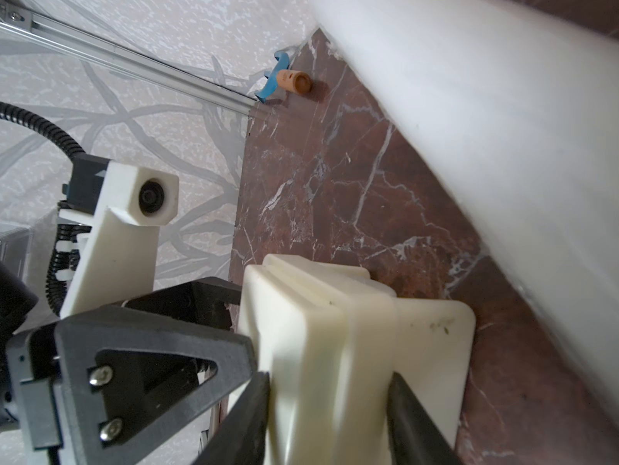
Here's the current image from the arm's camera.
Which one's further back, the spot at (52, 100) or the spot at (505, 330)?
The spot at (52, 100).
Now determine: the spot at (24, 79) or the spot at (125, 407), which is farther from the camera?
The spot at (24, 79).
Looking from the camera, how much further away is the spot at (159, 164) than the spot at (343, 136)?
0.328 m.
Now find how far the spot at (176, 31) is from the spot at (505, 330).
0.554 m.
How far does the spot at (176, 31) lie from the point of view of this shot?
0.431 m.
